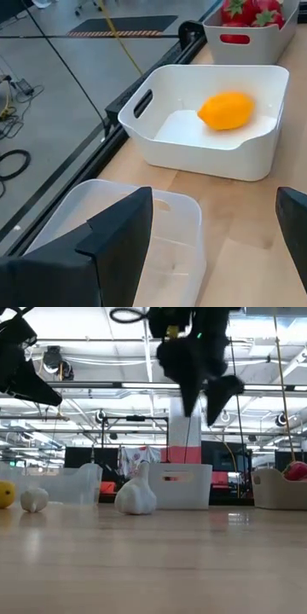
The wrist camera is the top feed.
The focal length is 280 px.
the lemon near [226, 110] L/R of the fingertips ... right
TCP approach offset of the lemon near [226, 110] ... 28.0 cm
